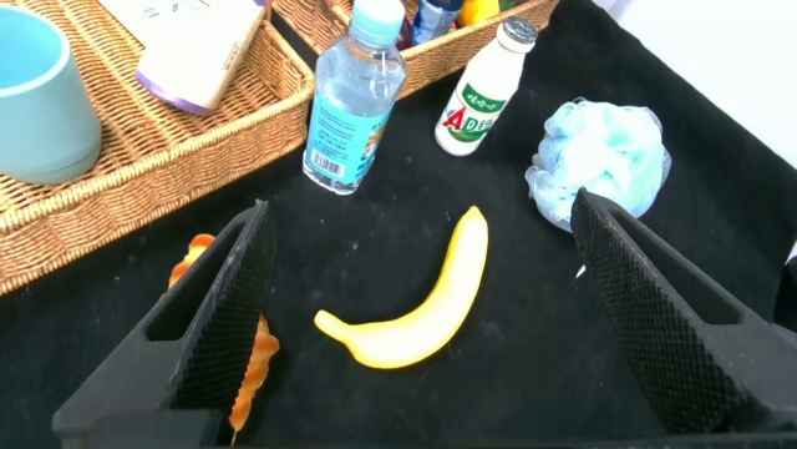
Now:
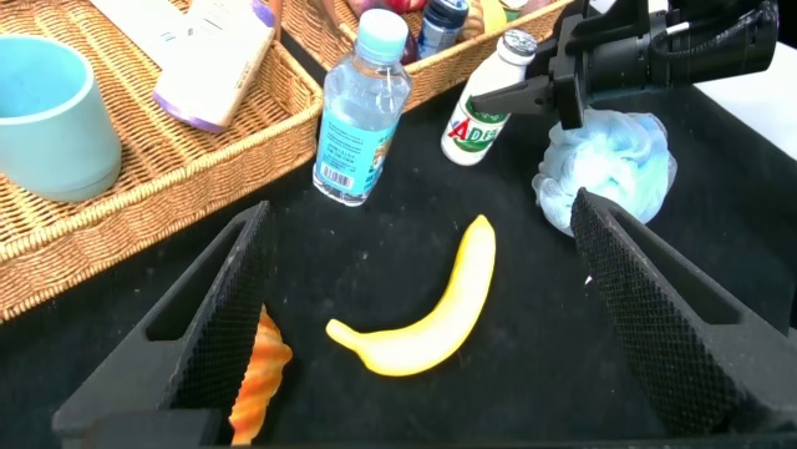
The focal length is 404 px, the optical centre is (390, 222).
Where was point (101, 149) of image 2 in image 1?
[79, 129]
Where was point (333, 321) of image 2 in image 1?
[321, 312]
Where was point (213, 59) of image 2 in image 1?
[200, 37]
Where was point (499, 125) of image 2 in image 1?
[495, 115]
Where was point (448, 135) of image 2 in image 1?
[443, 124]
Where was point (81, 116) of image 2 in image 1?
[56, 93]
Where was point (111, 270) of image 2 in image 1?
[89, 256]
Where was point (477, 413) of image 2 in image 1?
[466, 406]
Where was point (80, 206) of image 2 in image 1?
[56, 189]
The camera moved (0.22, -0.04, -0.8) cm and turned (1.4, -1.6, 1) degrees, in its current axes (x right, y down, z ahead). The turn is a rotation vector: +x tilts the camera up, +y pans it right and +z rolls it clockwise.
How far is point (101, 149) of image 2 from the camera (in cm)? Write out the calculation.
Same point in image 1: (79, 129)
Lens distortion: small
Without the rotation = (79, 129) rotated by (-1.4, 1.6, -1) degrees = (97, 146)
Disparity in x = 97 − 101 = -4 px, too small to triangulate
Estimated depth ≈ 29.5 cm
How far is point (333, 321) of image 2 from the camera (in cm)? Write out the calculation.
Same point in image 1: (321, 312)
Lens distortion: small
Without the rotation = (321, 312) rotated by (-1.4, 1.6, -1) degrees = (334, 323)
Disparity in y = 323 − 321 = 2 px, too small to triangulate
Estimated depth ≈ 31.5 cm
